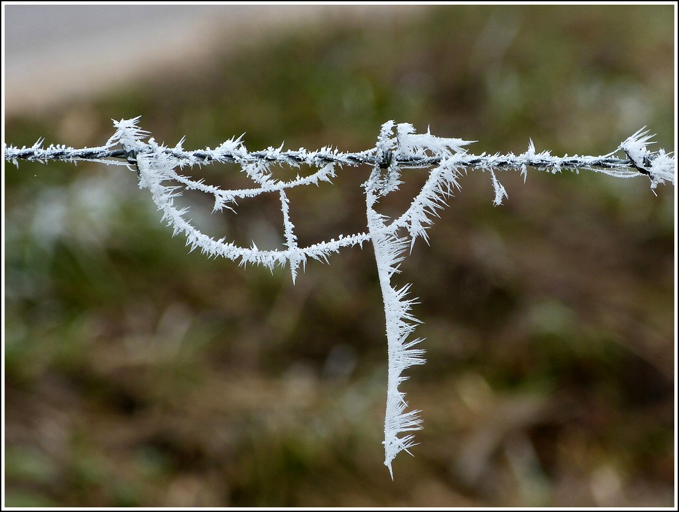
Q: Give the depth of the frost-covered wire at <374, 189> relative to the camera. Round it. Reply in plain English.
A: The distance from the camera to the frost-covered wire at <374, 189> is 37 cm.
